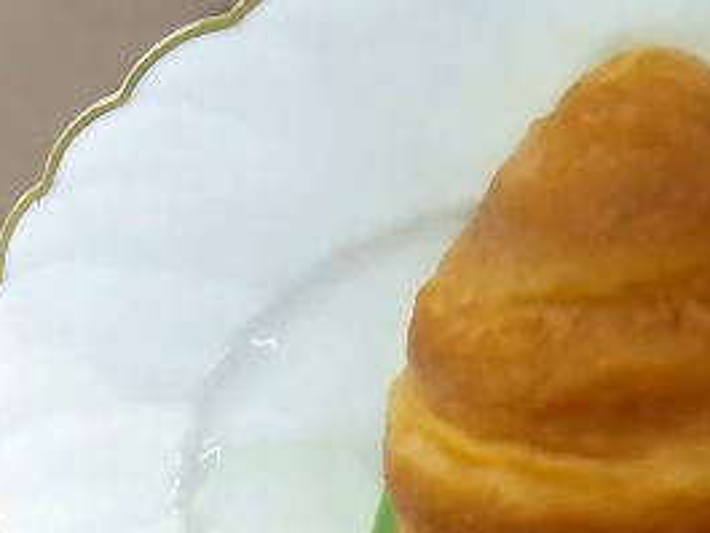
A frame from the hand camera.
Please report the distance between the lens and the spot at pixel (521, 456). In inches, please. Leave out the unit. 4.3
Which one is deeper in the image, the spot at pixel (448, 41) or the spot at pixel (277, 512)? spot at pixel (277, 512)
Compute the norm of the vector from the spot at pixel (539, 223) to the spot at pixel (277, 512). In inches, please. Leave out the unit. 3.1
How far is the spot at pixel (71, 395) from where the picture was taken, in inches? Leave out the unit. 6.1
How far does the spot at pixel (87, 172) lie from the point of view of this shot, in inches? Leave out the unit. 5.4
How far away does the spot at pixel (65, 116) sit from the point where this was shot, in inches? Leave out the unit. 5.9
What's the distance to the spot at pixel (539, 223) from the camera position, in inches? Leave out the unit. 4.2
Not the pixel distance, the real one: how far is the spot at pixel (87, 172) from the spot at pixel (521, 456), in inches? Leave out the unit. 2.9
